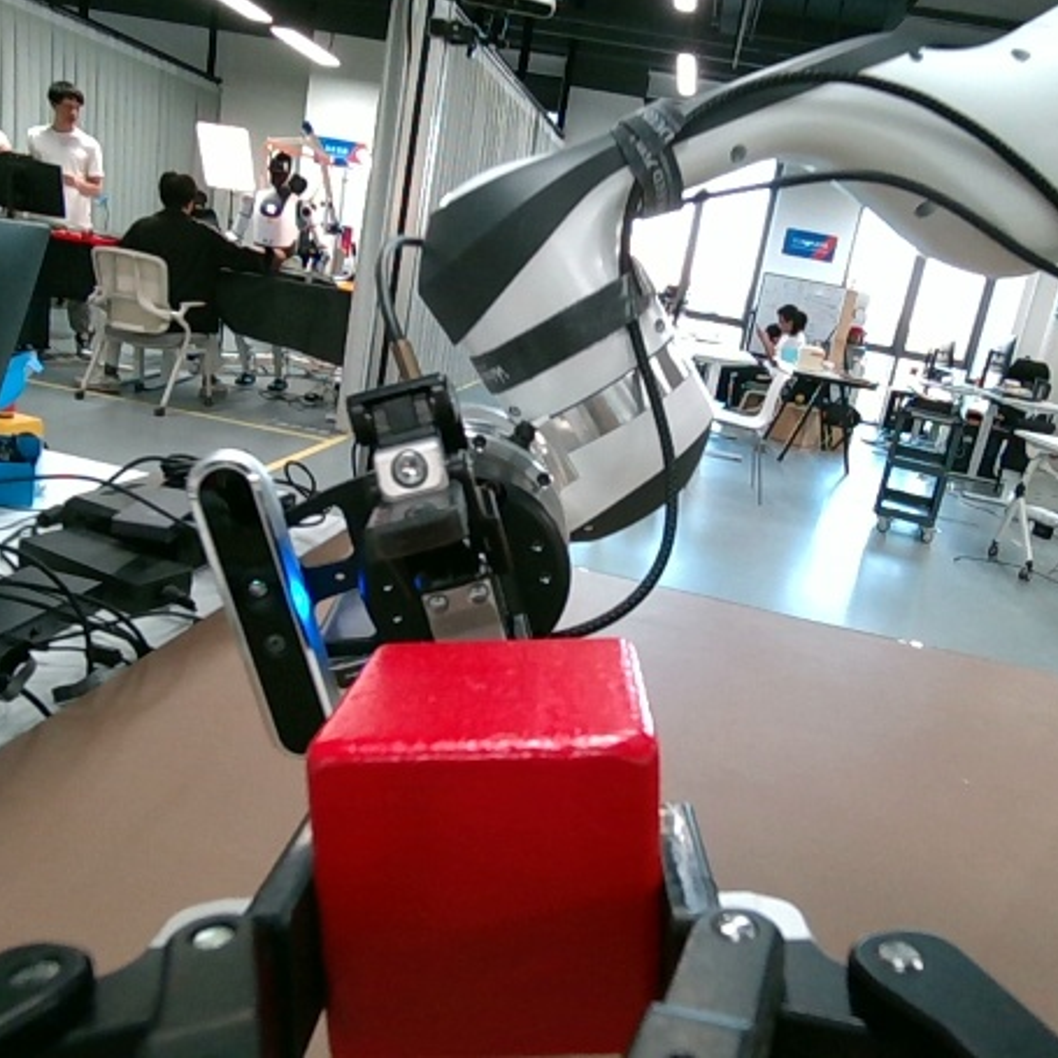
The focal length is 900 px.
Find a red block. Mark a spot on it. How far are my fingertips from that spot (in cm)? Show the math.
Where the fingertips would meet: pixel (501, 850), depth: about 16.4 cm
Red block: pixel (482, 773), depth: about 12.3 cm
Ahead = object depth - fingertip depth = 12.3 - 16.4 = -4.1 cm
Right of the fingertips: about 0.0 cm
Down from the fingertips: about -2.6 cm
Straight-line distance = sqrt(ahead^2 + right^2 + down^2) = sqrt((-4.1)^2 + 0.0^2 + (-2.6)^2) = 4.9 cm
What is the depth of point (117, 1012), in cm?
10.6
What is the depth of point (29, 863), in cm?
57.9
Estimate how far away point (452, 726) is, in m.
0.129
